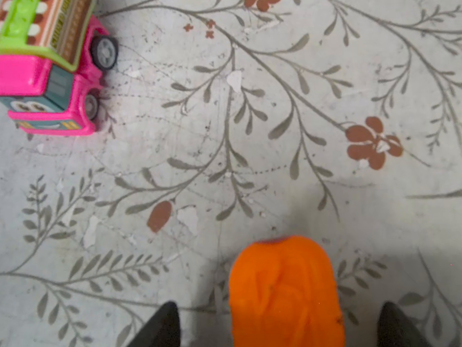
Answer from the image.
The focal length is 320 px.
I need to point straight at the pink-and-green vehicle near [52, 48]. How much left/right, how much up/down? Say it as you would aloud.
Left: seven centimetres, up: six centimetres

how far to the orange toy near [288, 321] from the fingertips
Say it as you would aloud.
Three centimetres

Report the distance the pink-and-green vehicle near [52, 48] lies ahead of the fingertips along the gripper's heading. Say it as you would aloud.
Five centimetres

